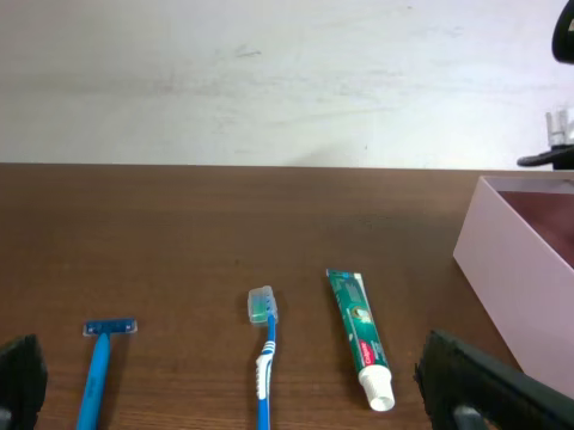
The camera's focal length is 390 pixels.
Is the gap between the fingertips and the toothbrush at pixel [262, 303] smaller than 120 mm? Yes or no? No
The blue razor at pixel [103, 327], the toothpaste tube at pixel [373, 374]: which is nearer to the fingertips? The toothpaste tube
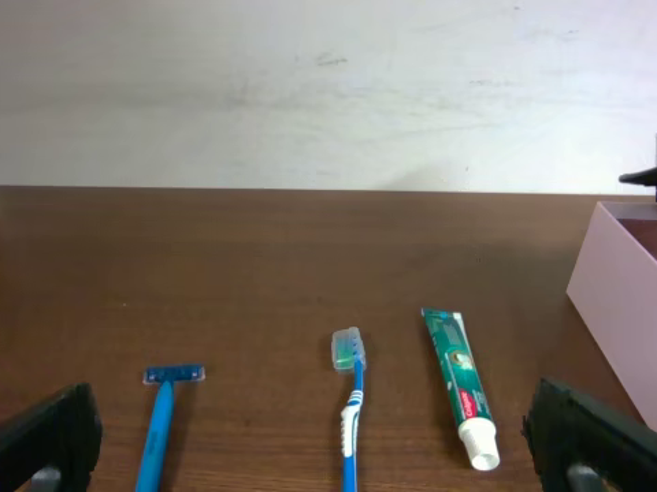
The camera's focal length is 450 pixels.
Is the gap between the fingertips and the toothbrush at pixel [348, 347] smaller than 200 mm? Yes or no? No
The toothpaste tube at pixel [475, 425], the blue razor at pixel [166, 375]: which is nearer to the fingertips? The toothpaste tube
